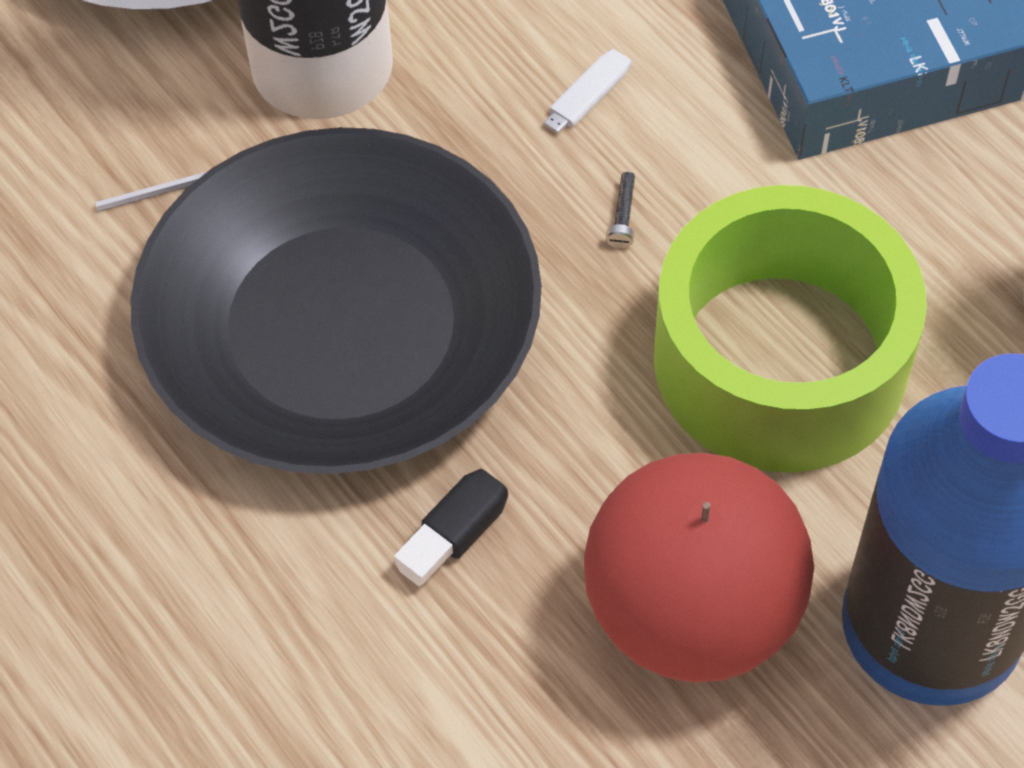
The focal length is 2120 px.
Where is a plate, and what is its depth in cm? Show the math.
Pixel: (336, 300)
Endpoints: (137, 350), (535, 250)
Apparent size = √((535 − 137)² + (350 − 250)²) = 410 px
Real size ≈ 15.6 cm
Depth = focal length × real size / apparent size = 2120 × 15.6 / 410 = 80.7 cm
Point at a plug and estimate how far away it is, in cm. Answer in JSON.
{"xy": [587, 91], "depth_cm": 87.9}
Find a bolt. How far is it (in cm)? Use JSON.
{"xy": [622, 217], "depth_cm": 84.4}
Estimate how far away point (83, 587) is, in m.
0.775
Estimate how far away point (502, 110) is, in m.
0.882
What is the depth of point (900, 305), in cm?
77.4
